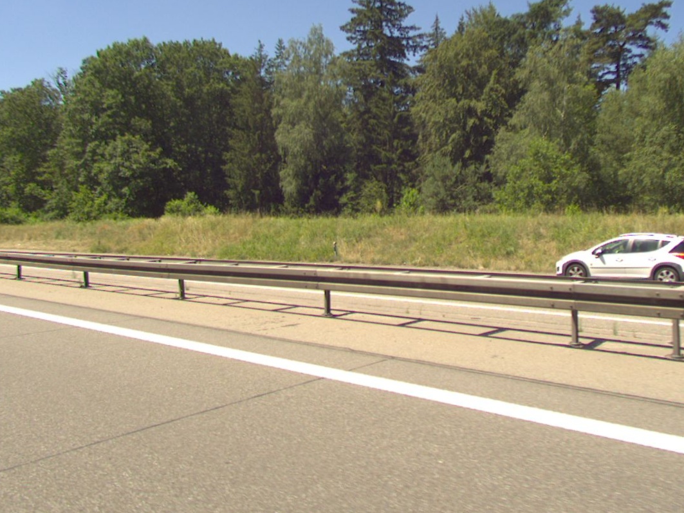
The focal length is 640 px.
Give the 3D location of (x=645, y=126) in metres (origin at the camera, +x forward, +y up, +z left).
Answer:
(39.52, 7.95, -19.10)

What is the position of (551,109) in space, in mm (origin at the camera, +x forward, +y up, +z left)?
(42491, 9670, -14173)

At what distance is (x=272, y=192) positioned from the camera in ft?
216

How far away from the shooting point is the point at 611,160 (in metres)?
46.8

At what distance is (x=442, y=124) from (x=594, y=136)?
12.1 m

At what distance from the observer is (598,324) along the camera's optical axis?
9.09 m

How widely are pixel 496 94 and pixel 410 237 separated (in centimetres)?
2606

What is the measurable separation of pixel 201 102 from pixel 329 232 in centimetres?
4686

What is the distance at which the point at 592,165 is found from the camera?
46.8 meters

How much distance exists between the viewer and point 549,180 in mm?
39848

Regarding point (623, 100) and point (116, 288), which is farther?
point (623, 100)

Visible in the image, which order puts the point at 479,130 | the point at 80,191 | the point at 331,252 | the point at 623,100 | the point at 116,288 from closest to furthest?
the point at 116,288
the point at 331,252
the point at 623,100
the point at 479,130
the point at 80,191

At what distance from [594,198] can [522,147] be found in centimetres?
615

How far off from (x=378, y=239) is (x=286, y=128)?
28.8 meters

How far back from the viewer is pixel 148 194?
78.9 m

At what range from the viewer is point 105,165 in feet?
258

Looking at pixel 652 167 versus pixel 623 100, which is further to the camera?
pixel 623 100

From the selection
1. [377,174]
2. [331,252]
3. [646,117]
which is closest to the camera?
[331,252]

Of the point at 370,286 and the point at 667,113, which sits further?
the point at 667,113

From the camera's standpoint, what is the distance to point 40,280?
18.6 meters

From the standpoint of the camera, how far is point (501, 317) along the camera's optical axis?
978 centimetres

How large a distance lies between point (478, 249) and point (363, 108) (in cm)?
3814

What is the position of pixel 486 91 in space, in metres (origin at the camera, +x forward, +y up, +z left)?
(52.33, 13.34, -11.95)
